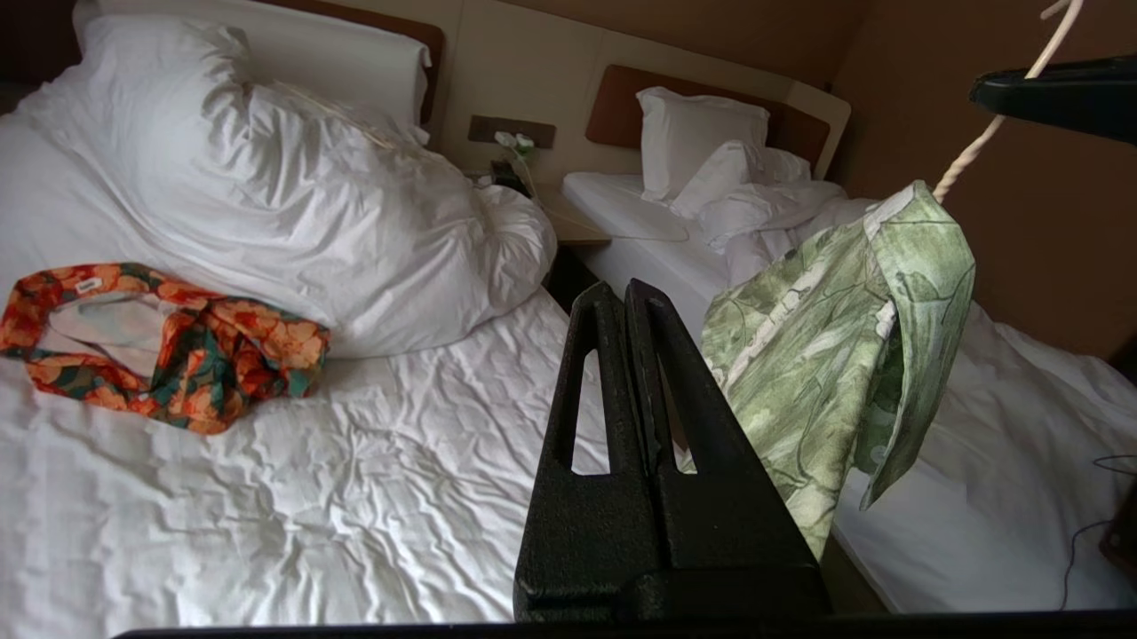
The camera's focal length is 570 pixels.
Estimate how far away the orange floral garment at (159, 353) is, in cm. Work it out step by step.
Physical size ≈ 21.1 cm
Edges: (143, 414), (179, 280)
Size in pixels = √((179 - 143)² + (414 - 280)²) = 139 px
Depth = focal length × physical size / size in pixels = 570 × 21.1 / 139 = 86.5 cm
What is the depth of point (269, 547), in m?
0.723
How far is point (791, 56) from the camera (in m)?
2.574
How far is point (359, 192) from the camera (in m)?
0.990
